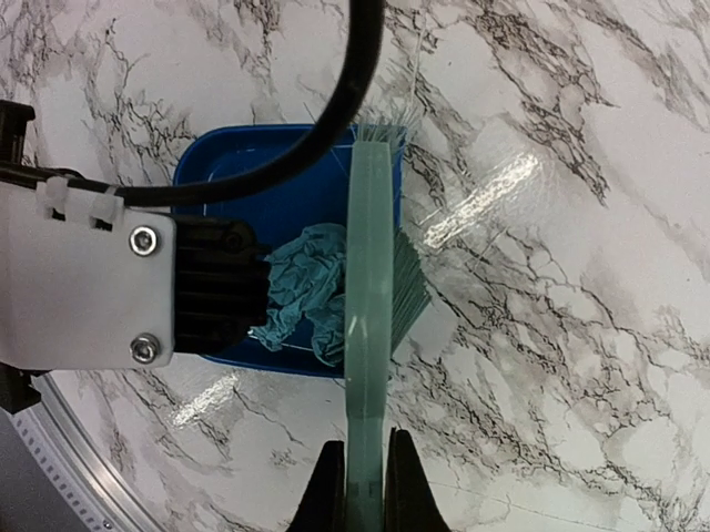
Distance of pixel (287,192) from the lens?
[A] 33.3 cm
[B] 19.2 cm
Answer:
B
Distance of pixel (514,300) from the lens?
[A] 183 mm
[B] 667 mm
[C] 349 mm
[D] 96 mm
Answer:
A
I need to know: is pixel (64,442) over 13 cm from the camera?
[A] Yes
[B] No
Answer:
A
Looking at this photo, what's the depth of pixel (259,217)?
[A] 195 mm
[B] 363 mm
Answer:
A
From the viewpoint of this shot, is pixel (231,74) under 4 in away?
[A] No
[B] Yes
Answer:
A
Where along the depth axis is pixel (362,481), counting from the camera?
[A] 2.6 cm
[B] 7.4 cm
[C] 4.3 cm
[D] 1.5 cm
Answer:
B
